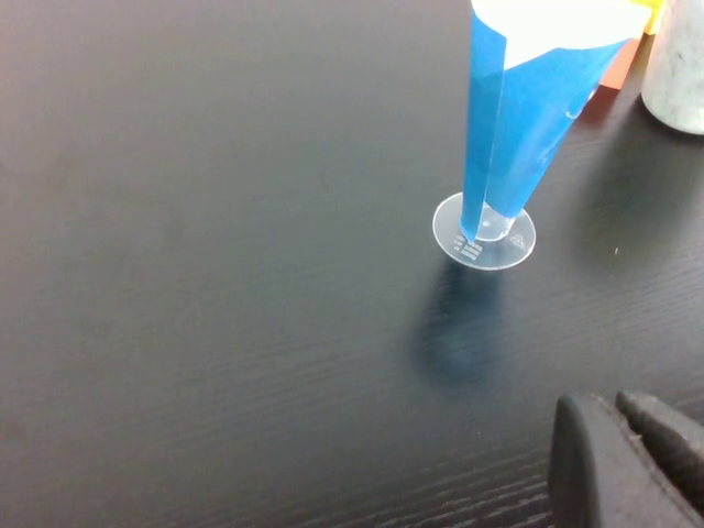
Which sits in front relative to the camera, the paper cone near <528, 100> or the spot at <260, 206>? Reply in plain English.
Depth-wise, of the paper cone near <528, 100> and the spot at <260, 206>, the nearer is the paper cone near <528, 100>.
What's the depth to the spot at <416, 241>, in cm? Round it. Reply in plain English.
Along the camera's viewing axis, the spot at <416, 241> is 34 cm out.
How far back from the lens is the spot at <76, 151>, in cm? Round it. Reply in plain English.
Measured from the camera, the spot at <76, 151> is 38 cm away.
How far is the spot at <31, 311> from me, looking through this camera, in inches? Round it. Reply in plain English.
Looking through the camera, the spot at <31, 311> is about 12 in away.
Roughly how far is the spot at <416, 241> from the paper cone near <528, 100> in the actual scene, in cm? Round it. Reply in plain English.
Measured point to point, the spot at <416, 241> and the paper cone near <528, 100> are 11 cm apart.
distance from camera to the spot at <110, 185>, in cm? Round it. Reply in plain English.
Relative to the camera, the spot at <110, 185> sits at a depth of 36 cm.
